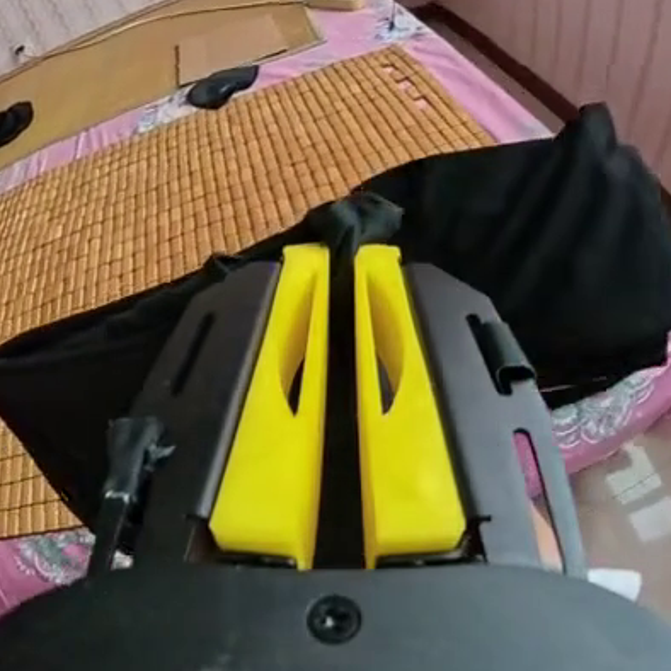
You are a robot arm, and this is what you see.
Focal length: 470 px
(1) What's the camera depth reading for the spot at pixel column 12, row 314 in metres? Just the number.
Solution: 0.840
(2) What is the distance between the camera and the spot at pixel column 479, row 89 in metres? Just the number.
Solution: 0.905
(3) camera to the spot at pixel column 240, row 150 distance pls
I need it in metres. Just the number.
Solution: 0.952
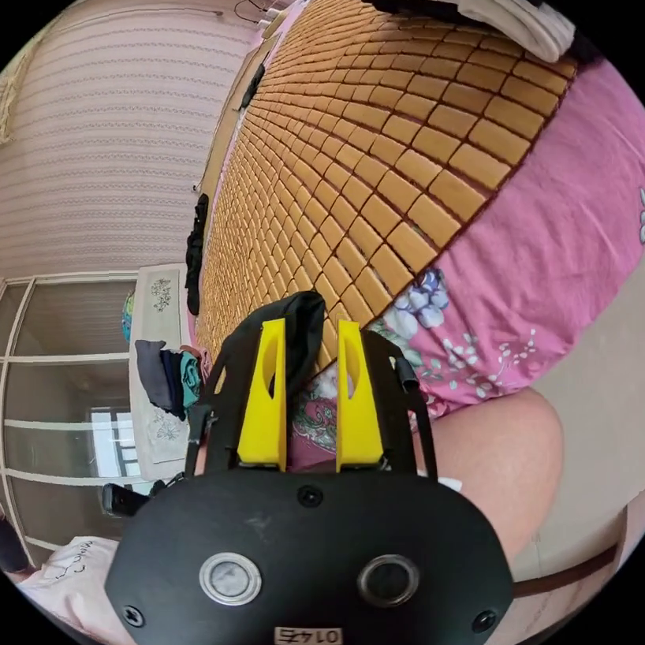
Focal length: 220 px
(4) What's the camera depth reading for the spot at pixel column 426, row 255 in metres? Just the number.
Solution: 0.158
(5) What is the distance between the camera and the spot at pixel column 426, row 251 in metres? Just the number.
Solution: 0.157
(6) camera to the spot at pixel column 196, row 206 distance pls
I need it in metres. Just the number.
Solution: 1.149
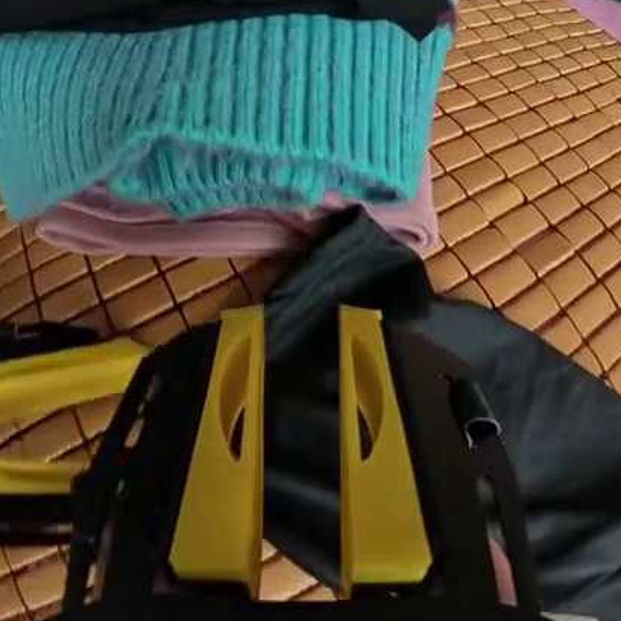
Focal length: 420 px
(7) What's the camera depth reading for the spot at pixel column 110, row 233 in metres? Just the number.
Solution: 0.257
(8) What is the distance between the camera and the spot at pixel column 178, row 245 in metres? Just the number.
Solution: 0.258
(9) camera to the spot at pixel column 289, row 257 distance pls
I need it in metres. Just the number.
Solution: 0.265
